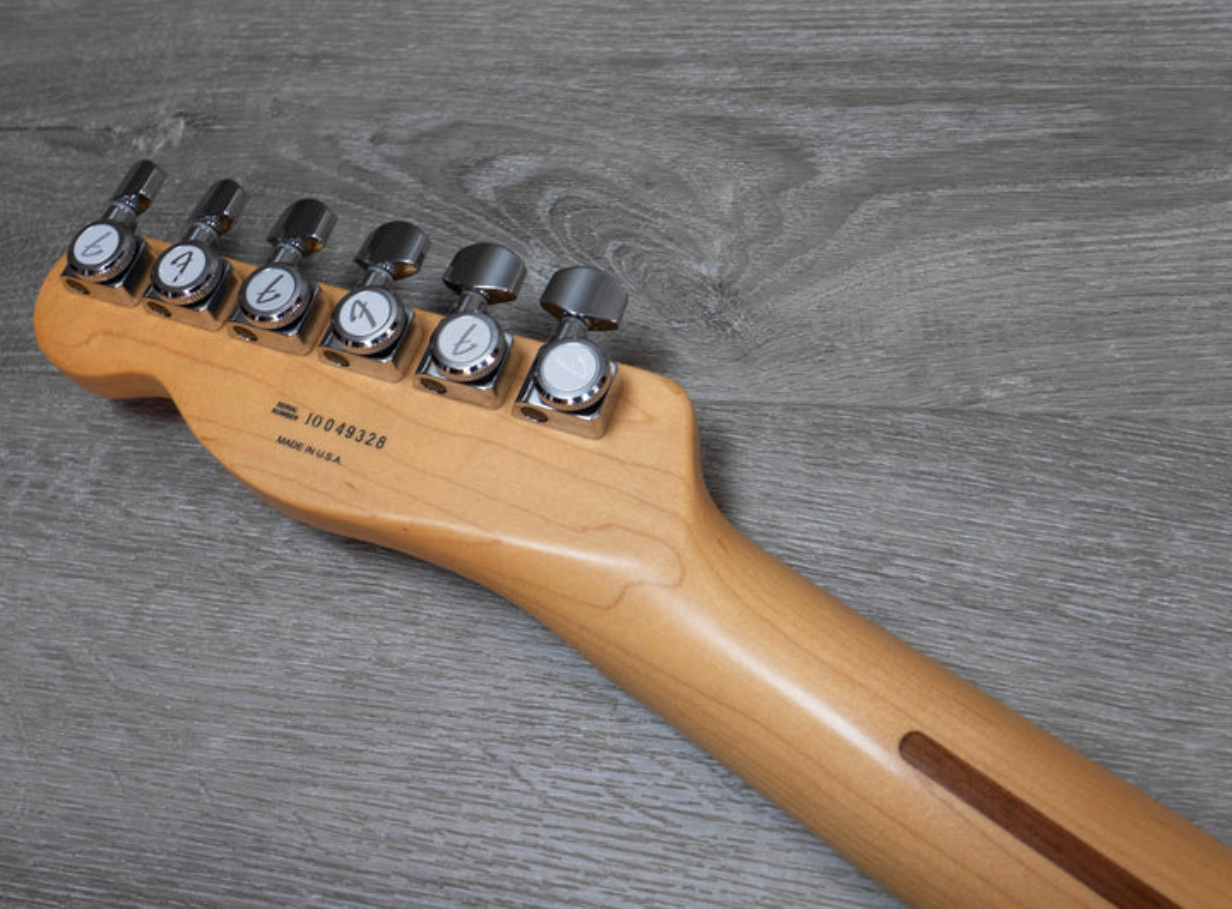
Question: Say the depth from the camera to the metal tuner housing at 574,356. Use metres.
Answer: roughly 0.323 m

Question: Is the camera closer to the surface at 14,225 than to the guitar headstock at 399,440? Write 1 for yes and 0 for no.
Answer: 0

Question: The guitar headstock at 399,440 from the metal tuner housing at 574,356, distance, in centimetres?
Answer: roughly 4.7 cm

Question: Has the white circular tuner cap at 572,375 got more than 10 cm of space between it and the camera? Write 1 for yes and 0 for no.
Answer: 1

